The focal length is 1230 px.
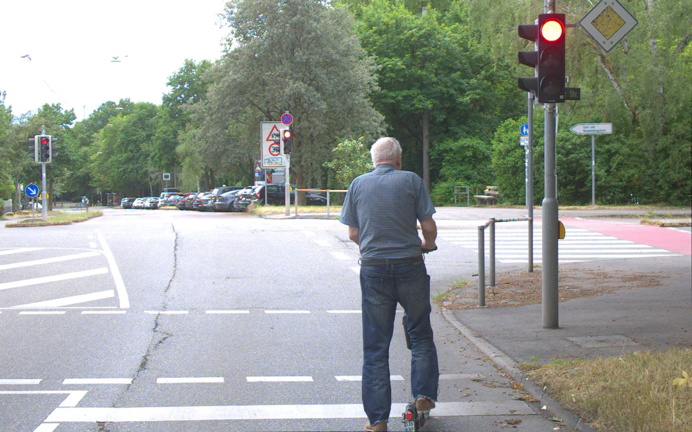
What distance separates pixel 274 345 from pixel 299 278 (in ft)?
22.9

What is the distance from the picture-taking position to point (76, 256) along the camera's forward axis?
22.7 m

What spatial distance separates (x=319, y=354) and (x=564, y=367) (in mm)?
2900

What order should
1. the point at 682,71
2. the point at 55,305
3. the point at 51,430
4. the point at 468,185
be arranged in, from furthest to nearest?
the point at 468,185, the point at 682,71, the point at 55,305, the point at 51,430

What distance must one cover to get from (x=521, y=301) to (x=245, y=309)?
3.45m

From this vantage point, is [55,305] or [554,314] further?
[55,305]

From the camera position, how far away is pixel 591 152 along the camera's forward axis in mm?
43624

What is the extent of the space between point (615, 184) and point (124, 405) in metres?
36.6

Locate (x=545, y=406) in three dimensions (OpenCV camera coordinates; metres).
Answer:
(1.40, 1.35, 8.55)

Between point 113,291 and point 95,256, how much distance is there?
5.88 meters

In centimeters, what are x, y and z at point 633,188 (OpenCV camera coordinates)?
(1041, -83, 4447)

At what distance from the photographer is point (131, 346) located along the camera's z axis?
1156cm

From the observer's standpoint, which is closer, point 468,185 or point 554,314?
point 554,314

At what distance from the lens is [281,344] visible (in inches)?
464

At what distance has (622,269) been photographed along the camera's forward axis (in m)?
20.6

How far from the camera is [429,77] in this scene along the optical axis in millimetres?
60481

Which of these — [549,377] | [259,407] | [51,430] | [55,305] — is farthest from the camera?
[55,305]

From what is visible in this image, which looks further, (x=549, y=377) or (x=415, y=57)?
(x=415, y=57)

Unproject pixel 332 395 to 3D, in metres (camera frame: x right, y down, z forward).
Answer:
(-0.09, 1.35, 9.08)

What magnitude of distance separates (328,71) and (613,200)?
1363cm

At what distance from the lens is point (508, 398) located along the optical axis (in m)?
8.97

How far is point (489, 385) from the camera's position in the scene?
9.41 meters

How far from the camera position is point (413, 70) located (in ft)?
199
